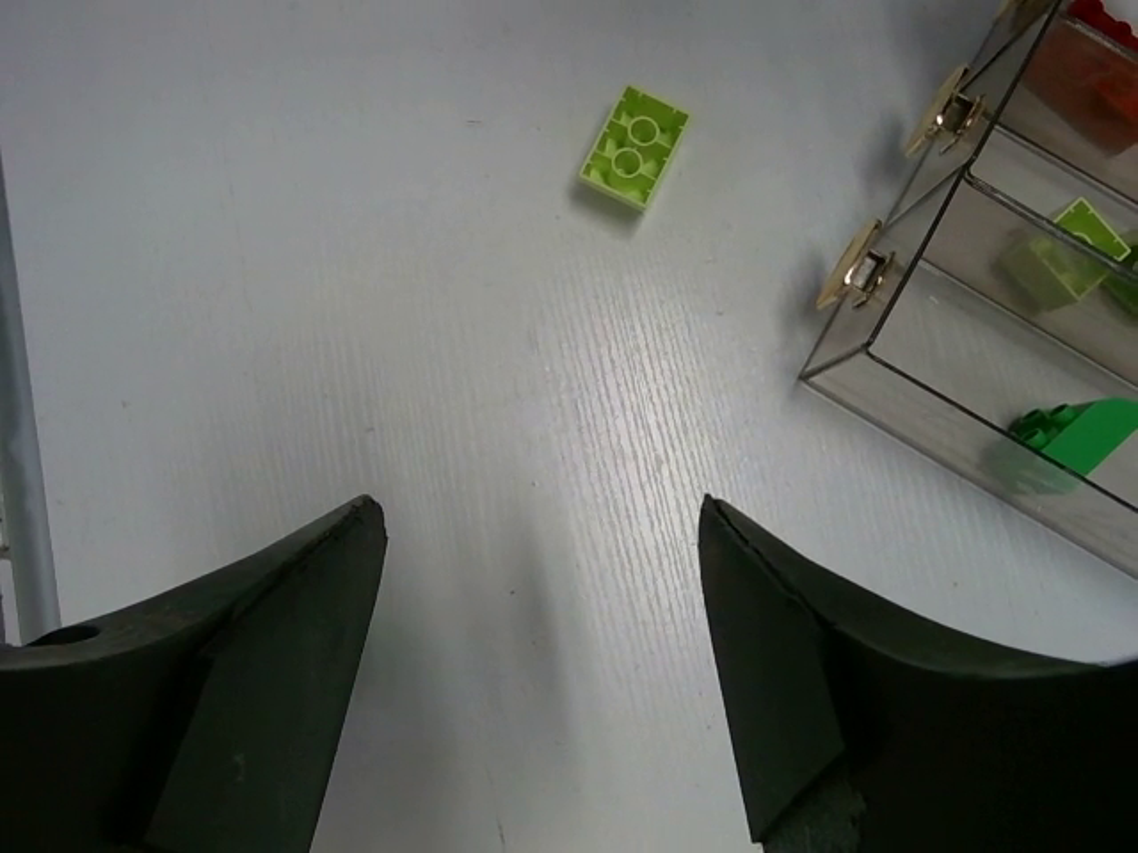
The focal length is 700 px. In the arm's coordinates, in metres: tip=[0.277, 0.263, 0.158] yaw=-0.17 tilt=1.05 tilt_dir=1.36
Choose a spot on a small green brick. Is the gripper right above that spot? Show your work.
Small green brick: at (630, 159)
Spot straight below the gripper: (527, 531)
Error right in the picture ≈ 0.039 m
Error up in the picture ≈ 0.157 m
Picture right, in the arm's axes = (cos(yaw), sin(yaw)) = (cos(-0.17), sin(-0.17)) = (0.986, -0.169)
Picture up, in the arm's axes = (-sin(yaw), cos(yaw)) = (0.169, 0.986)
Move = error right × picture right + error up × picture up = 0.039 × (0.986, -0.169) + 0.157 × (0.169, 0.986) = (0.065, 0.148) m
New position = tip + move = (0.277, 0.263) + (0.065, 0.148) = (0.342, 0.411) m
Distance to move = √(0.065² + 0.148²) = 0.162 m
Lined up (within 0.02 m)? 0.162 ≥ 0.02, so no
